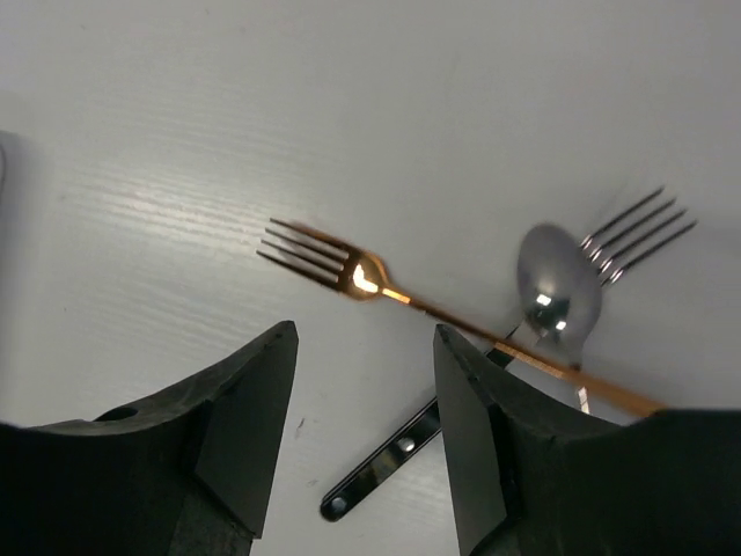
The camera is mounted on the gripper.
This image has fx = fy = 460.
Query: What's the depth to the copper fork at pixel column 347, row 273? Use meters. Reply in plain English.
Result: From the viewpoint of this photo, the copper fork at pixel column 347, row 273 is 0.22 meters away.
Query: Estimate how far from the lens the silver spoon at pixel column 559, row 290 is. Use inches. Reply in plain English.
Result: Seen from the camera, the silver spoon at pixel column 559, row 290 lies at a depth of 8 inches.
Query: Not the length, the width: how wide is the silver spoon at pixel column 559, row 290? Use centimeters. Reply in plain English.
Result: The silver spoon at pixel column 559, row 290 measures 5 centimeters across.
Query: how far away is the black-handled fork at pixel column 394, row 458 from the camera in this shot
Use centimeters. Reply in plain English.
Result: In camera coordinates, the black-handled fork at pixel column 394, row 458 has a depth of 22 centimeters.
